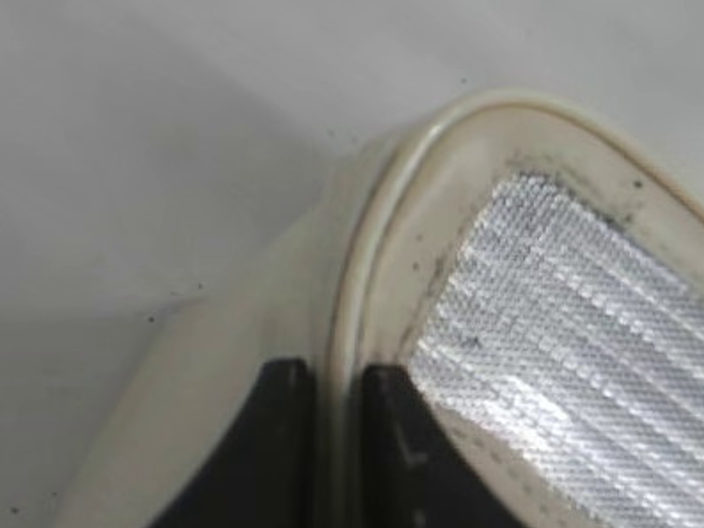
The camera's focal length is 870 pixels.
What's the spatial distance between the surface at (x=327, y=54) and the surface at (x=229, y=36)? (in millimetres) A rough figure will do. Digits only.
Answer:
33
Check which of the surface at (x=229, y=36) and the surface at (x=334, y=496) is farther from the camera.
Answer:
surface at (x=229, y=36)
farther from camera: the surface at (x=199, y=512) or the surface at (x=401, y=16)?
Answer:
surface at (x=401, y=16)
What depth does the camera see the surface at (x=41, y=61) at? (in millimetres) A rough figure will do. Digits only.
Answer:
243
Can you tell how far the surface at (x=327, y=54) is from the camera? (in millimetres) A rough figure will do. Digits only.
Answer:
281
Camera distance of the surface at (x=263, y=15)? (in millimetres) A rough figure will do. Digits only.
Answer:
276
